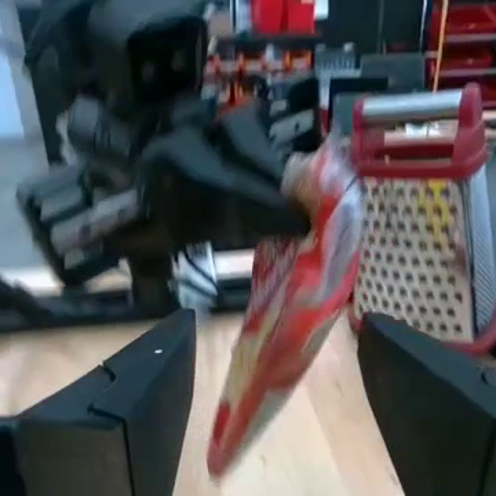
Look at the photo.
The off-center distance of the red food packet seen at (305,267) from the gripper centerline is 1.3 centimetres to the right.
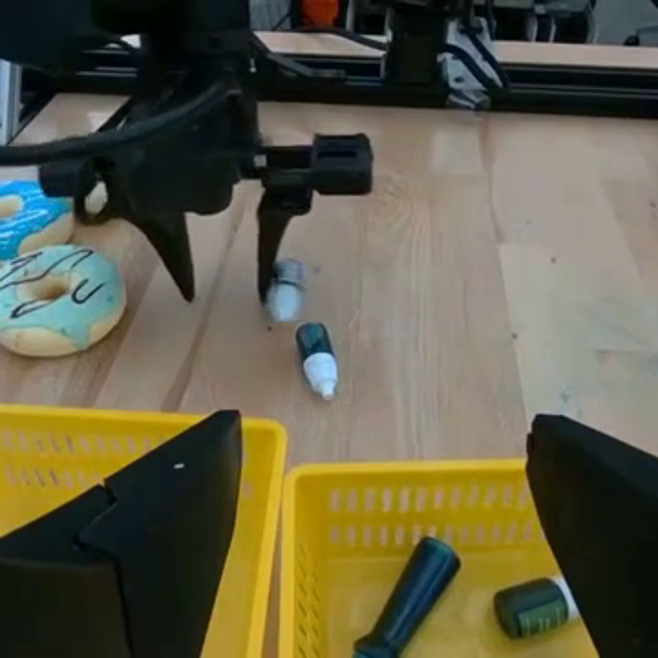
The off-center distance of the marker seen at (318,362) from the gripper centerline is 1.4 centimetres to the left.
